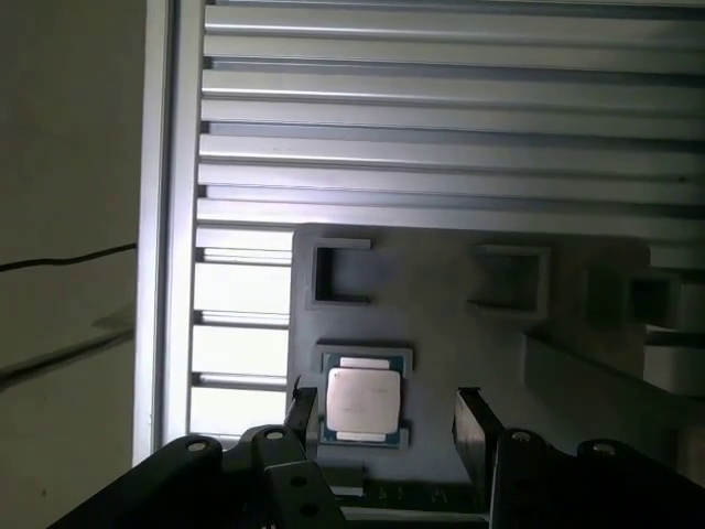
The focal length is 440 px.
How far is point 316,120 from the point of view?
26.9 cm

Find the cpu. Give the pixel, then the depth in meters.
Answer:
(364, 398), 0.251 meters

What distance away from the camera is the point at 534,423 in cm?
26.6

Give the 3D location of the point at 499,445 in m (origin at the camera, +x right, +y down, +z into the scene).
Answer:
(0.036, 0.044, 0.108)

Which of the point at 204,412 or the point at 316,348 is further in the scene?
the point at 204,412

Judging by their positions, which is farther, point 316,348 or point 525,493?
point 316,348

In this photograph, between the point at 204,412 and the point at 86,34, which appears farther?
the point at 86,34

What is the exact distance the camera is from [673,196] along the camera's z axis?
0.26m

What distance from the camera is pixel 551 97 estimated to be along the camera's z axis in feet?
0.87

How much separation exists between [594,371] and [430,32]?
0.699 ft

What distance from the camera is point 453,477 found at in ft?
0.88

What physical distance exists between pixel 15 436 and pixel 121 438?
28.7 centimetres

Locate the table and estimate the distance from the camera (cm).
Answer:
(441, 132), 26.7 cm

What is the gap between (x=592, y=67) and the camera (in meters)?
0.26

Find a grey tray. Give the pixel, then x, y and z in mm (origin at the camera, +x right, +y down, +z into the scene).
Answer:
(441,321), at (53, 31, 264)

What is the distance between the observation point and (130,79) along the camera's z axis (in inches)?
42.98

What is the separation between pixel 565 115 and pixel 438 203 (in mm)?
94

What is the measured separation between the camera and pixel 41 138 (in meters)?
1.10

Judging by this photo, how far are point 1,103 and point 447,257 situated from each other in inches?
52.43

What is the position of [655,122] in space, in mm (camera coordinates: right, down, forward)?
(185, -90, 263)
